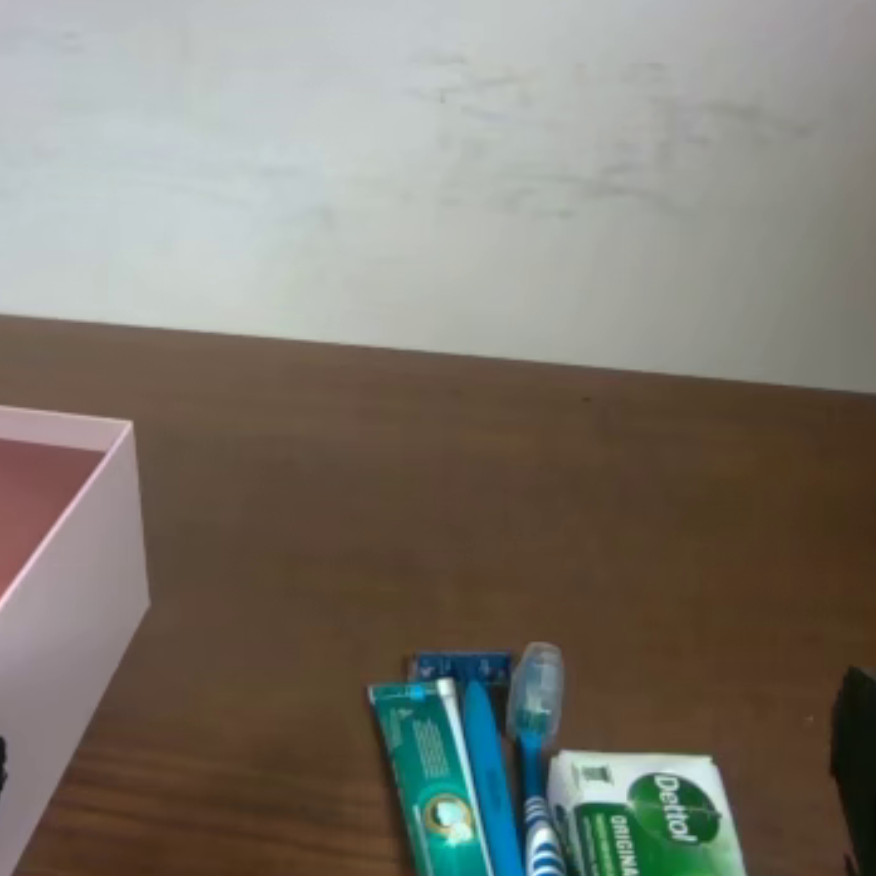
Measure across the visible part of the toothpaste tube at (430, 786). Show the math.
True size ~ 2.3 cm
Edges: (400, 793), (469, 779)
Size in pixels = sqrt((469 - 400)**2 + (793 - 779)**2) = 70 px
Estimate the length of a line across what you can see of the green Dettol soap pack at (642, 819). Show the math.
True size ~ 5.2 cm
Edges: (557, 819), (731, 819)
Size in pixels = 731 - 557 = 174 px
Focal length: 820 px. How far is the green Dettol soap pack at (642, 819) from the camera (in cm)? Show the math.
Depth = focal length * true size / size in pixels = 820 * 5.2 / 174 = 24.5 cm
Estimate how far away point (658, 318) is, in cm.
61.5
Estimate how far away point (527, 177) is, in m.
0.57
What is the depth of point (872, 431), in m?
0.57
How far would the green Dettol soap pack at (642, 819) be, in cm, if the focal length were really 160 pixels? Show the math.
Depth = focal length * true size / size in pixels = 160 * 5.2 / 174 = 4.8 cm
